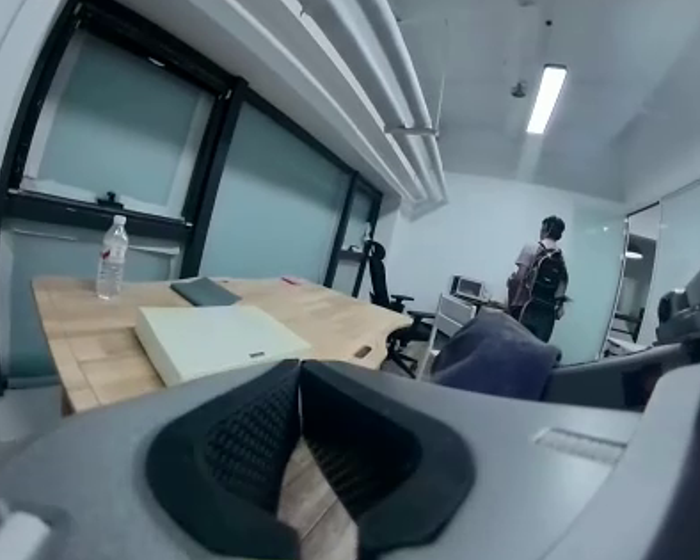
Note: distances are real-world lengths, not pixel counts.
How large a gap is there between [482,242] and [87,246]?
14.716 ft

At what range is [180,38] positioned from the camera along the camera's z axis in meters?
0.759

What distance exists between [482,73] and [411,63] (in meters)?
2.154

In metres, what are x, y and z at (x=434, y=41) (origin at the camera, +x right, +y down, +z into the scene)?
(0.994, -2.382, 2.114)

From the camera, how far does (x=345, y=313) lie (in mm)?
1217

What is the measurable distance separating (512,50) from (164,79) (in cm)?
310.9

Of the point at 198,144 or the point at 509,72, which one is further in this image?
the point at 509,72

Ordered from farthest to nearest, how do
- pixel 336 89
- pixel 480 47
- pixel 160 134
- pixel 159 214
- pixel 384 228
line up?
1. pixel 384 228
2. pixel 480 47
3. pixel 336 89
4. pixel 159 214
5. pixel 160 134

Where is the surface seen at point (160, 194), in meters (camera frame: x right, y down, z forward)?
(-0.926, -0.397, 1.067)

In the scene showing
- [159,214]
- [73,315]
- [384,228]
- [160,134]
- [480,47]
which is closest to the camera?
[73,315]

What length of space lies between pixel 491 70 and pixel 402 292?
3.215 metres

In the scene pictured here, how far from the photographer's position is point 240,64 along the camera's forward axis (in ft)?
3.273

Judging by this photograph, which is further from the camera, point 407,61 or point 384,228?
point 384,228

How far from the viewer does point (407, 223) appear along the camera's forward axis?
163.18 inches

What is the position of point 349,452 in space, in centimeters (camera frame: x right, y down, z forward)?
(0.1, 5.7, 8.5)

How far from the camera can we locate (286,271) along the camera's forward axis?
222.3 centimetres

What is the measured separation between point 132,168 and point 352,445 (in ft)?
4.524

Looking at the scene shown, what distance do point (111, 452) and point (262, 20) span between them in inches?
60.36

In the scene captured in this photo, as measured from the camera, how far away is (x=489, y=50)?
2061 millimetres

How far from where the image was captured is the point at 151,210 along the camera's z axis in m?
1.051

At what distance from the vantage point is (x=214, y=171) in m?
1.197

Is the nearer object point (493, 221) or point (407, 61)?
point (407, 61)

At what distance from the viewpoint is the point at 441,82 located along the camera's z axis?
8.747 ft
